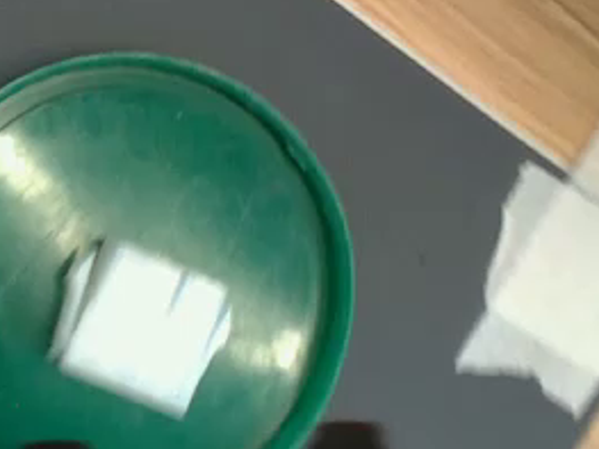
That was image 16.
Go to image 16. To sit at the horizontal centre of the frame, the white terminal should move right.
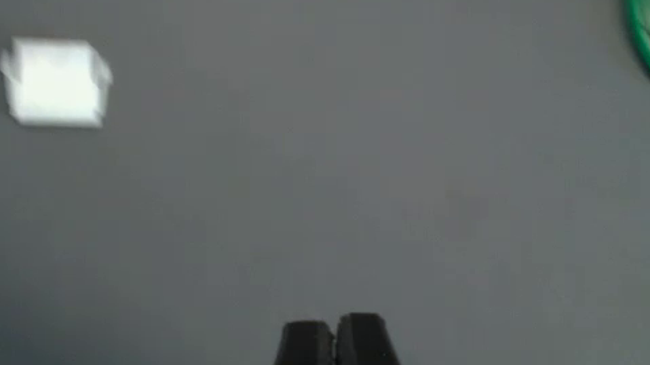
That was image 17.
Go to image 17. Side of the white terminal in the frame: left.
